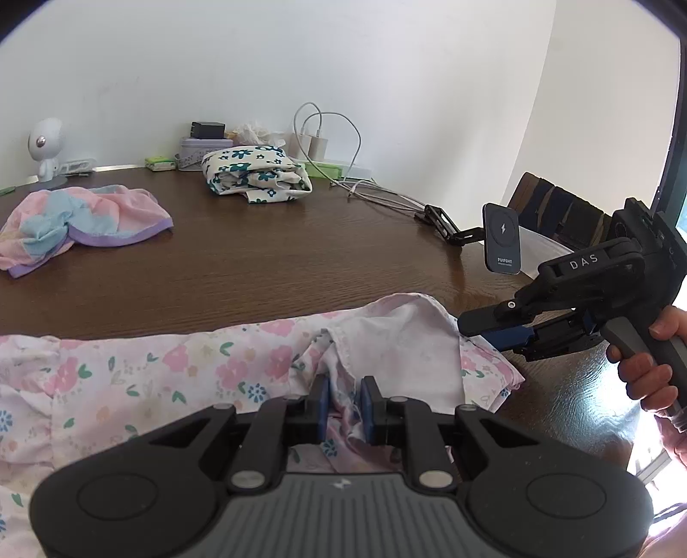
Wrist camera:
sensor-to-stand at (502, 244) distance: 36.6 cm
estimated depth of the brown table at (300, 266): 29.5 cm
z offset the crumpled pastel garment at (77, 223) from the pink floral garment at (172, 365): 9.8 cm
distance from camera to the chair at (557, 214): 74.6 cm
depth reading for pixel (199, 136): 50.3 cm
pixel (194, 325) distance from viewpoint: 19.5 cm
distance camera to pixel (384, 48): 59.4 cm
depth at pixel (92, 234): 23.4 cm
